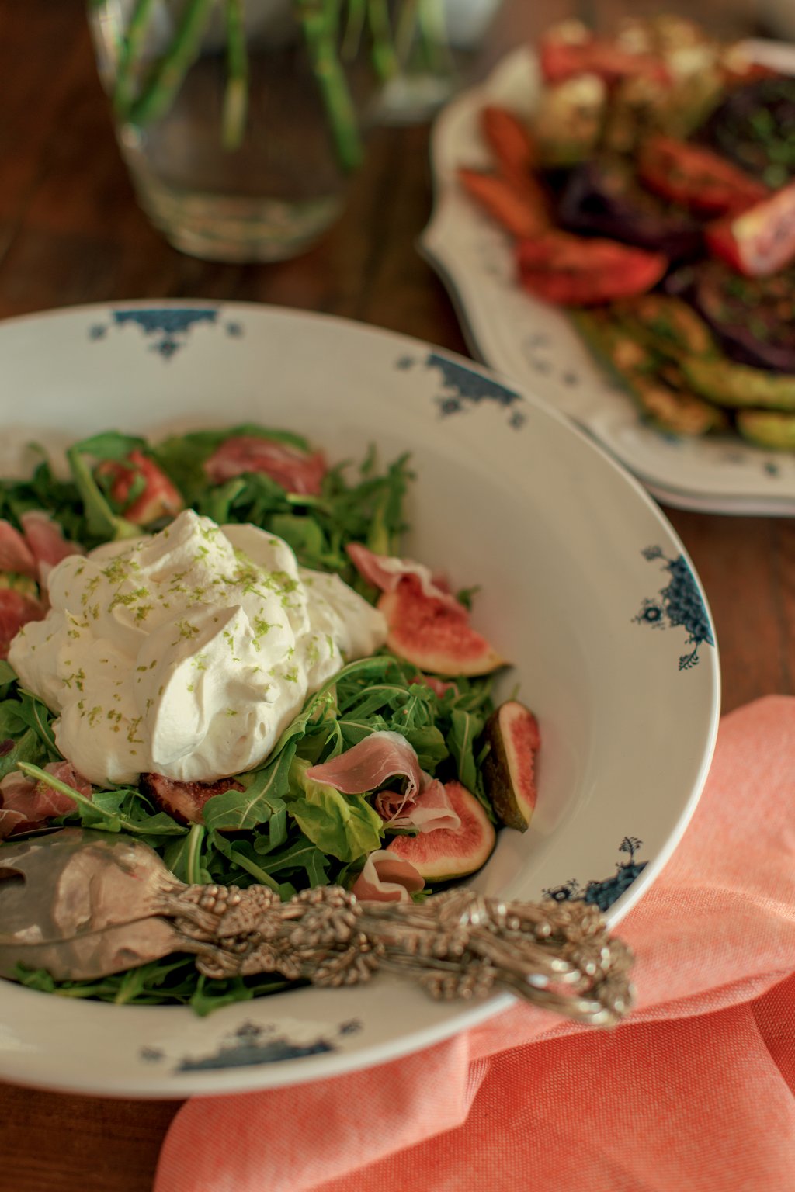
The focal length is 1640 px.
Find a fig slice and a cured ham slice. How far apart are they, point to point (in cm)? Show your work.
Fig slice: at (512, 763), depth ≈ 50.0 cm
Cured ham slice: at (385, 767), depth ≈ 48.6 cm
Offset across the image ≈ 3.8 cm
Depth offset = 50.0 - 48.6 = 1.4 cm
Distance = √(offset across the image² + depth offset²) = √(3.8² + 1.4²) = 4.0 cm
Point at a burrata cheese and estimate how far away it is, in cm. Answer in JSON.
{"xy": [187, 649], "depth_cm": 47.4}
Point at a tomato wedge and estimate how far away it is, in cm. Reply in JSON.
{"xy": [585, 269], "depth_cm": 72.5}
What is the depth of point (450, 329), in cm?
74.0
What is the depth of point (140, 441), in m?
0.598
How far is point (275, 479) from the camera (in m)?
0.583
